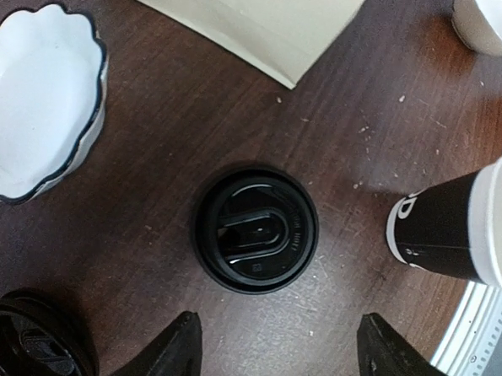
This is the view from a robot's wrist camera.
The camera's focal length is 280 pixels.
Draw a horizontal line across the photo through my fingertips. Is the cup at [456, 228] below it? No.
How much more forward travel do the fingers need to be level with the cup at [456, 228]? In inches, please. 2.2 inches.
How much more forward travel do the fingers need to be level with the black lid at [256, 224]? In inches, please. 3.6 inches.
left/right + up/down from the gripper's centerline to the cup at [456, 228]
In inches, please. 4.1 inches right / 0.1 inches up.
